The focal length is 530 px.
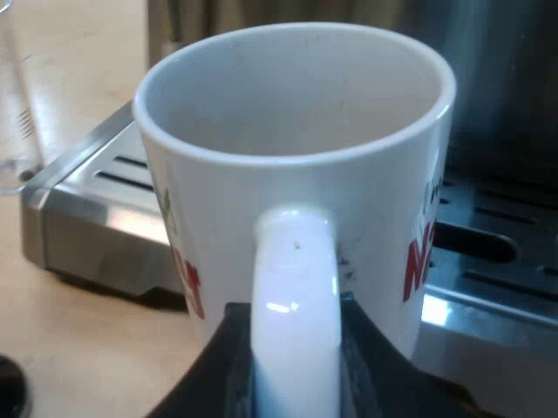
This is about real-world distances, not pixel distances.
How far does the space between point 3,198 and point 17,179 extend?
15 mm

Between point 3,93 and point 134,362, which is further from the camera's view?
point 3,93

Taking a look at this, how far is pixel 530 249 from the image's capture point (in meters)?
0.253

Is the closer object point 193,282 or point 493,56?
point 193,282

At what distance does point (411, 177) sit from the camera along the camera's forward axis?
0.133 m

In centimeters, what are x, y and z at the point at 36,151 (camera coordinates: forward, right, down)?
(35.8, -16.7, -4.5)

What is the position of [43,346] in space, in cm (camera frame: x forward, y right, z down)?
(26.9, -12.2, 6.4)

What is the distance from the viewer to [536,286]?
235mm

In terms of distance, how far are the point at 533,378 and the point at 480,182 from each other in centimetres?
11.2

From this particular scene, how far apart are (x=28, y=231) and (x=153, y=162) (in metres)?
0.172

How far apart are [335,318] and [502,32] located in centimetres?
22.5

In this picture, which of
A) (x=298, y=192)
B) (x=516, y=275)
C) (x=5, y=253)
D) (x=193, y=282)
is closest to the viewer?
(x=298, y=192)

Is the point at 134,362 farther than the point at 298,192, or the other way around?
the point at 134,362

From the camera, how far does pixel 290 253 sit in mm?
107

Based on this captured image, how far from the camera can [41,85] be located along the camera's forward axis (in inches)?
18.59

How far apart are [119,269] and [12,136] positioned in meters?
0.132

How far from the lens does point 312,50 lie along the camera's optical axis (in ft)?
0.577

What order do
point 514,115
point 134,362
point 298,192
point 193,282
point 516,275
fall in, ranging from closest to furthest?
point 298,192 < point 193,282 < point 516,275 < point 134,362 < point 514,115

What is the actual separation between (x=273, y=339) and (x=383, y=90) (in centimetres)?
10.9

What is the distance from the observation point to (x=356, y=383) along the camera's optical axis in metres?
0.083

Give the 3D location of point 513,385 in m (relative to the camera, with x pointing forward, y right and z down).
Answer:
(0.227, 0.096, 0.071)

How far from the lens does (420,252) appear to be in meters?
0.158

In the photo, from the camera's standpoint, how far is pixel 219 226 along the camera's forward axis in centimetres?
13.1
